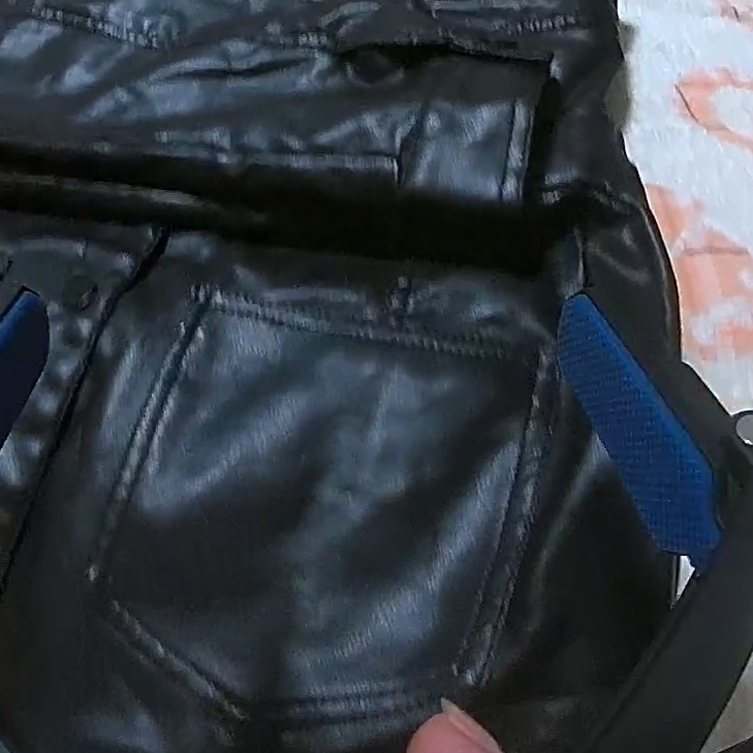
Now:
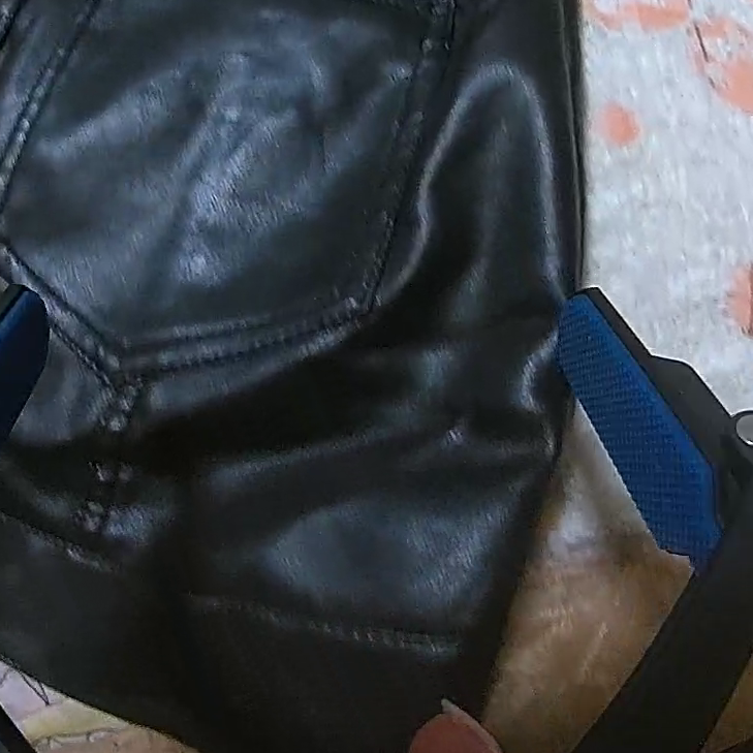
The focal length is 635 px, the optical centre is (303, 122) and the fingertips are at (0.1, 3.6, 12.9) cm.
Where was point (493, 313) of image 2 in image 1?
[593, 679]
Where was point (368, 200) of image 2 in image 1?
[482, 586]
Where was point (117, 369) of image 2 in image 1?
[243, 720]
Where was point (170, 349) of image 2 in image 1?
[298, 707]
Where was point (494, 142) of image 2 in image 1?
[602, 527]
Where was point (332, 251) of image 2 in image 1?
[449, 633]
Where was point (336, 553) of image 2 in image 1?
out of view
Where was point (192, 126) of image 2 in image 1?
[303, 498]
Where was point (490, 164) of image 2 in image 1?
[599, 555]
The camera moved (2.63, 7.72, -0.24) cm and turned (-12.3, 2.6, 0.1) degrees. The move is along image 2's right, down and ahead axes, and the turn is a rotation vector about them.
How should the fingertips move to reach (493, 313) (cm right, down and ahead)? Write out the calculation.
Same point in image 1: (593, 679)
Lens distortion: too large to triangulate
Depth by eye ≈ 14.3 cm
Right of the camera ≈ 4.6 cm
Down from the camera ≈ 4.6 cm
Offset = (right, down, depth) - fingertips = (4.6, 4.6, 14.3) - (0.1, 3.6, 12.9) = (4.5, 1.0, 1.4) cm
Would the fingertips close on that exact spot? maybe
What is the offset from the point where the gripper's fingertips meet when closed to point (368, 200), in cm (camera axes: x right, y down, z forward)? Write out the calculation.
Same point in image 1: (482, 586)
Lens distortion: too large to triangulate
Depth by eye ≈ 17.1 cm
Right of the camera = (x - centre x) · depth / focal length = (368 - 303) · 17.1 / 635 = 1.8 cm
Down from the camera = (y - centre y) · depth / focal length = (200 - 122) · 17.1 / 635 = 2.1 cm
Offset = (right, down, depth) - fingertips = (1.8, 2.1, 17.1) - (0.1, 3.6, 12.9) = (1.7, -1.5, 4.2) cm
Would the fingertips close on that exact spot? no
